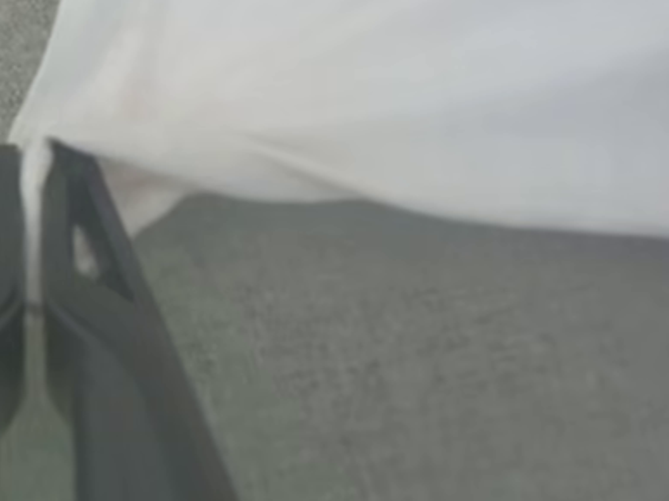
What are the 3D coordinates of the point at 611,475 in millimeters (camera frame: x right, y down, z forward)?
(39, 32, 147)

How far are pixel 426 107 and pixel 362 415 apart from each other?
0.155 feet

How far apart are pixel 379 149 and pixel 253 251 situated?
2.5 centimetres

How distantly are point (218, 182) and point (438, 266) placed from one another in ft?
0.123

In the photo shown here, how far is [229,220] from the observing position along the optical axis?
13.3 cm

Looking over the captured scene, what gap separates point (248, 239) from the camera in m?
0.134

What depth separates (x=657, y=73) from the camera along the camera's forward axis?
0.493 ft

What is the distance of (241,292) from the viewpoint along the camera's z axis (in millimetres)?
132

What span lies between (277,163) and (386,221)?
0.021 m

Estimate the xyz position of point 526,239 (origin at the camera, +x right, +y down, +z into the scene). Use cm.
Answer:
(2.9, -0.2, 14.9)

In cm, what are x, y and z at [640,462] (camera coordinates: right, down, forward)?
(4.3, 3.0, 14.9)

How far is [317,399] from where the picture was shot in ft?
0.440

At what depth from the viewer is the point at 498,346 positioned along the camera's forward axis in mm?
144

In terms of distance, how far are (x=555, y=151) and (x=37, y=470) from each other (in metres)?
0.092

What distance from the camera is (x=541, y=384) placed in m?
0.146

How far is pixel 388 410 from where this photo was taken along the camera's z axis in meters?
0.138

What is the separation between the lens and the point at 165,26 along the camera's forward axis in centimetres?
12.7
